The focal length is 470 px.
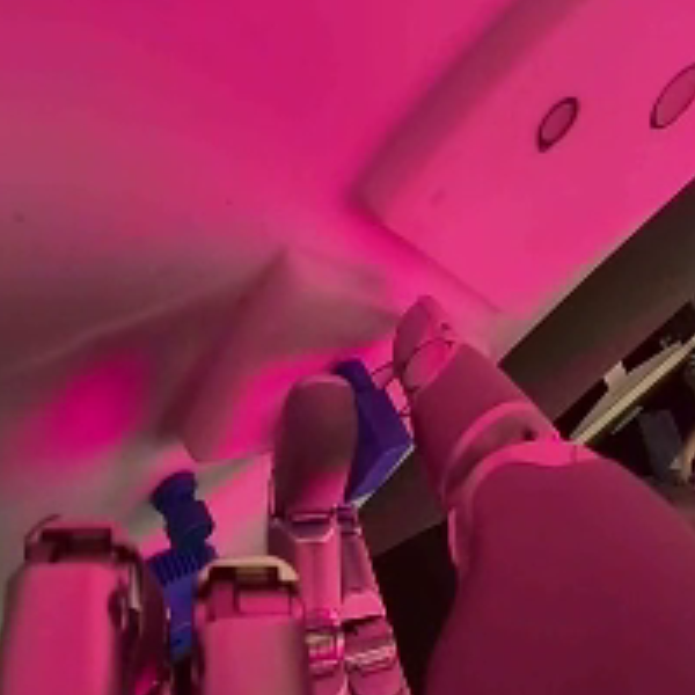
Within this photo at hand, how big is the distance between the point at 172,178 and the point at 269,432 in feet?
0.232

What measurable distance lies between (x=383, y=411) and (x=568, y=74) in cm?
7.9

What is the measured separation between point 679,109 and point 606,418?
149.2 cm

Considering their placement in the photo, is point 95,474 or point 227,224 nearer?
point 227,224

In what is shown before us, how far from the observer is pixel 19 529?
0.320 ft

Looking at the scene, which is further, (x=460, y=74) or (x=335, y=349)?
(x=335, y=349)

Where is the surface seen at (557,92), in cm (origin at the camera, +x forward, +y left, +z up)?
(9.4, -4.2, 4.7)

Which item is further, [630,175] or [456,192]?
[630,175]

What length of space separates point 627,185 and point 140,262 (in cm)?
15.0

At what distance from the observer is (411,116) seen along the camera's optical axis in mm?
92

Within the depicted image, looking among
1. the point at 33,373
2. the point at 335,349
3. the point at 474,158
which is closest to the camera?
the point at 33,373

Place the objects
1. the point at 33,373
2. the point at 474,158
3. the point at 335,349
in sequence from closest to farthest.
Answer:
the point at 33,373
the point at 474,158
the point at 335,349

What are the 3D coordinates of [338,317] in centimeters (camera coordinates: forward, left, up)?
(11.7, 0.2, 0.6)

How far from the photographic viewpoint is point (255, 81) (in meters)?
0.071

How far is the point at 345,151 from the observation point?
90 millimetres

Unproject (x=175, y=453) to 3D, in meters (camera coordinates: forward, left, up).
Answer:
(0.125, 0.047, -0.021)

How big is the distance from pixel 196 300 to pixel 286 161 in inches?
1.10

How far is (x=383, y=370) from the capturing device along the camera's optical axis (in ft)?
0.475

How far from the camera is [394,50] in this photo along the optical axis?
7.9cm

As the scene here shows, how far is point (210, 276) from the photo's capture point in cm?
9.2

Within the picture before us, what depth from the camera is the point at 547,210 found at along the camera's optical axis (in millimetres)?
132

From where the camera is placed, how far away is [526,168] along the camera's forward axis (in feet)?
0.360
